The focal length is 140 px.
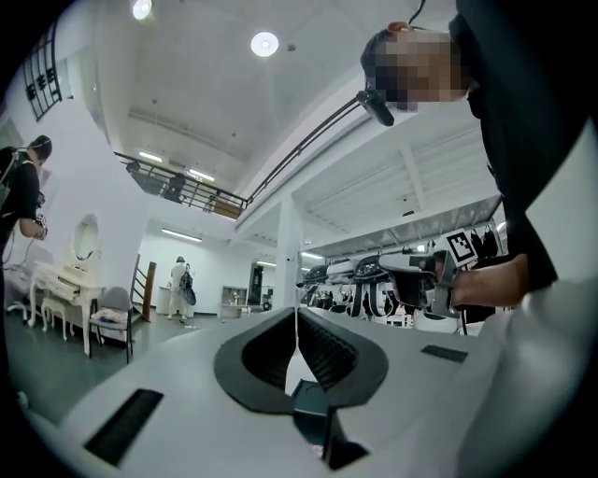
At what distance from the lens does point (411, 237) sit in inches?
43.63

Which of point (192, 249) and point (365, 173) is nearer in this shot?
point (365, 173)

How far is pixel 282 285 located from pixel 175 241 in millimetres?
4142

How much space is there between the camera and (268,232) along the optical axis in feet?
12.872

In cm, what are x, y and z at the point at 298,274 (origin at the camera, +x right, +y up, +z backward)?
(0.7, -40.4, -155.9)

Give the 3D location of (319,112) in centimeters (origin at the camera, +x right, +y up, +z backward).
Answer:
(49.9, 299.3, -263.4)

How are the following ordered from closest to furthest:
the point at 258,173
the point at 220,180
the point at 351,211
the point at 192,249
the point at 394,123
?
the point at 394,123 → the point at 351,211 → the point at 192,249 → the point at 258,173 → the point at 220,180

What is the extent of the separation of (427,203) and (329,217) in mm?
1949

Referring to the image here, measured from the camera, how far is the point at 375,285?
83.3 cm

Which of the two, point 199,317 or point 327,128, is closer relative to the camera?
point 327,128

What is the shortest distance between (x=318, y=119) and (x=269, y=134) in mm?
1927

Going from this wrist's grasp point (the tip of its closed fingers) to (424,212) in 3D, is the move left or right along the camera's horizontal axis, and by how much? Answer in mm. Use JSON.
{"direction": "right", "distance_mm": 828}

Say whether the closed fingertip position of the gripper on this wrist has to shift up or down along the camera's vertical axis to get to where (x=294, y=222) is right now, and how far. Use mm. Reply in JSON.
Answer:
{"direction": "up", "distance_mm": 266}

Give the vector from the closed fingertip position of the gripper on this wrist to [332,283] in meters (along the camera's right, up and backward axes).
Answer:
(0.278, -0.316, -1.019)

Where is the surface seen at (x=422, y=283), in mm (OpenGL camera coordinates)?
(212, -75, -188)

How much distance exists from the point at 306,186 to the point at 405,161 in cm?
120.3

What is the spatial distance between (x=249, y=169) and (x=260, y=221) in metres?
3.641

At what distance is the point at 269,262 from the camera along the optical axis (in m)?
5.589

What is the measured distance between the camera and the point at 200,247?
4.046 metres

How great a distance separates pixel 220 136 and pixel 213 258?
4276 millimetres

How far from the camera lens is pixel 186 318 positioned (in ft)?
9.464

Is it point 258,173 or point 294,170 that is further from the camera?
point 258,173

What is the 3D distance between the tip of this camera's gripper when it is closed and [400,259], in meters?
0.203

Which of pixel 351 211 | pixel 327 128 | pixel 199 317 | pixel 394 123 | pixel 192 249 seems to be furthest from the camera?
pixel 192 249

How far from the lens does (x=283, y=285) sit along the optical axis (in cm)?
147.1

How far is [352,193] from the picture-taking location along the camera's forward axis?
2.124 metres

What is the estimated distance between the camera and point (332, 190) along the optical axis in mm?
2097
